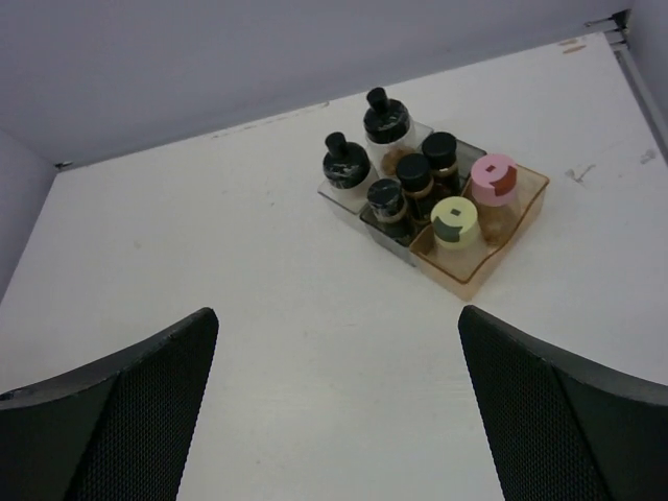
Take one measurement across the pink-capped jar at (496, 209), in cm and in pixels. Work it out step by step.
Real size ≈ 10.1 cm
Edge pixels: (492, 155), (499, 244)
Size in the image = sqrt((499 - 492)^2 + (244 - 155)^2) = 89 px
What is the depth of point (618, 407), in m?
0.066
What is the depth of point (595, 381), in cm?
8.0
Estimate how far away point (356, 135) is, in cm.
66.6
